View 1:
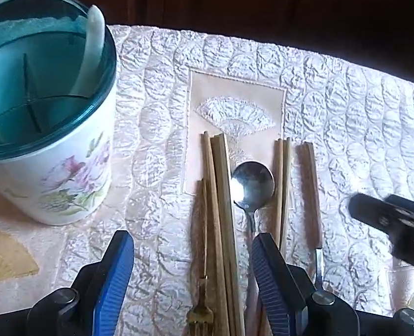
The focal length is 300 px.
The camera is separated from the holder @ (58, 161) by 146 mm.
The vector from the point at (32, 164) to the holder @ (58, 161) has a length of 15 mm.
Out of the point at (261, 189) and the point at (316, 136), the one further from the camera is the point at (316, 136).
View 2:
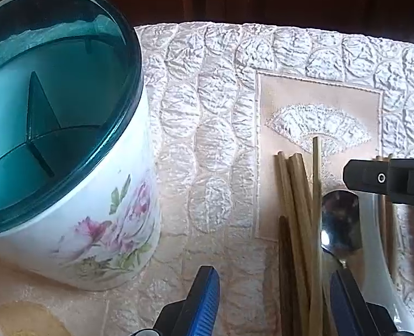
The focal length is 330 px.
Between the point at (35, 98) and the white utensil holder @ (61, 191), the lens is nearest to the white utensil holder @ (61, 191).
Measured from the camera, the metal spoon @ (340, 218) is 192 mm away.
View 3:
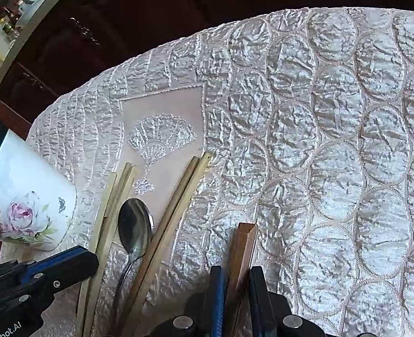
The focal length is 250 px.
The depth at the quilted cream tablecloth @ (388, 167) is 103 mm.
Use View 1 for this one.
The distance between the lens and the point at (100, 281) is 86 mm.
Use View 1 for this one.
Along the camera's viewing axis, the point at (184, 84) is 294 mm out.
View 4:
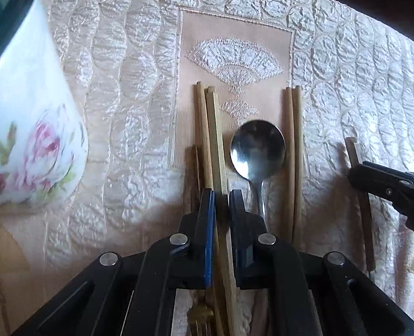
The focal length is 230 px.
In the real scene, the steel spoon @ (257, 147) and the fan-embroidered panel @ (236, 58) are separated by 78 mm, point to point.
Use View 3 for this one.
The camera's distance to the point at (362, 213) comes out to 104 mm.
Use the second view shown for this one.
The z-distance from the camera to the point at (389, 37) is 693 mm.
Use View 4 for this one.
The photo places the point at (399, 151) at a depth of 173 mm.
